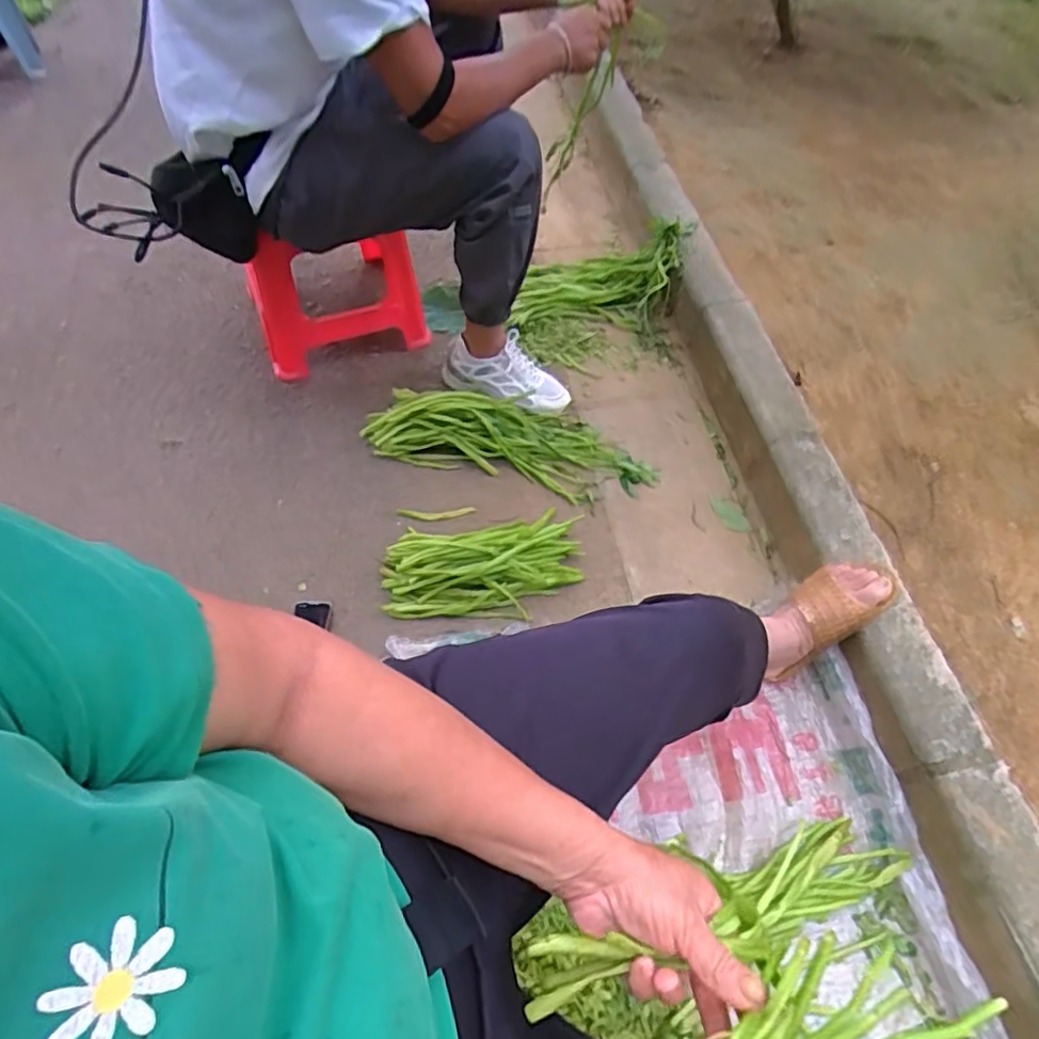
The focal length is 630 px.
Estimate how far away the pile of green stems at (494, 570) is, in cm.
91.6
